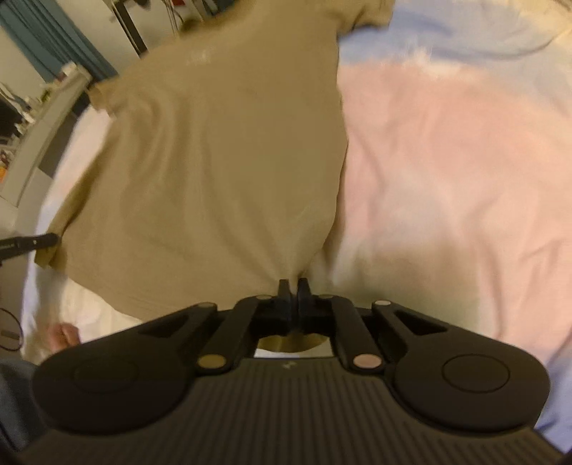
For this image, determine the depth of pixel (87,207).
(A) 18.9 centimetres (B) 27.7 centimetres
B
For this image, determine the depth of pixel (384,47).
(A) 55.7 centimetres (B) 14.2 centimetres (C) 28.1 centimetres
C
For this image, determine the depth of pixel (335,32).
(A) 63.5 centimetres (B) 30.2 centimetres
B
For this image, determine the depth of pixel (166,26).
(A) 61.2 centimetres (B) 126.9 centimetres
B
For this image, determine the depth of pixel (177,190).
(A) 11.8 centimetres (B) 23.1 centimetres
B
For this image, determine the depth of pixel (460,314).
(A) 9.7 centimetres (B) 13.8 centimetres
B
